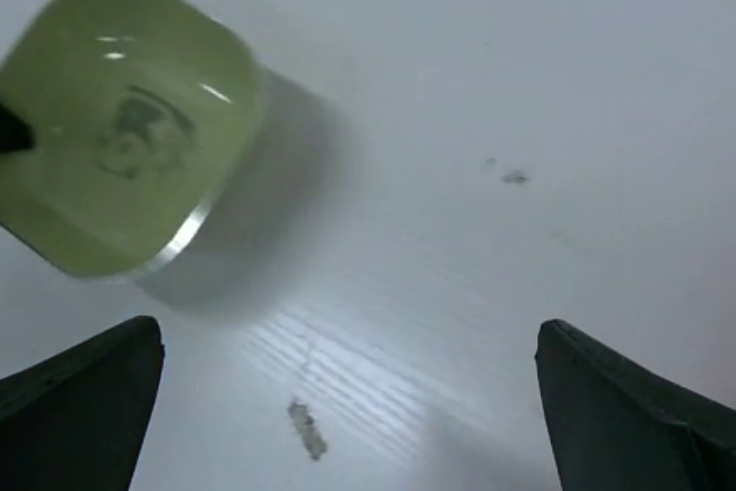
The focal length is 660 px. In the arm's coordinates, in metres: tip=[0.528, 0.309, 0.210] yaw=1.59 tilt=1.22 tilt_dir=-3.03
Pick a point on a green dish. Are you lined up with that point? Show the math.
Green dish: at (136, 91)
Where the gripper would land if it went straight down: (454, 411)
Gap right in the image ≈ -0.162 m
Gap up in the image ≈ 0.168 m
Image right, in the arm's axes = (cos(yaw), sin(yaw)) = (cos(1.59), sin(1.59)) = (-0.019, 1.000)
Image up, in the arm's axes = (-sin(yaw), cos(yaw)) = (-1.000, -0.019)
Move = gap right · image right + gap up · image up = -0.162 · (-0.019, 1.000) + 0.168 · (-1.000, -0.019) = (-0.165, -0.165) m
New position = tip + move = (0.528, 0.309) + (-0.165, -0.165) = (0.363, 0.144) m
Distance to move = √((-0.165)² + (-0.165)²) = 0.233 m
Lined up (within 0.02 m)? 0.233 ≥ 0.02, so no
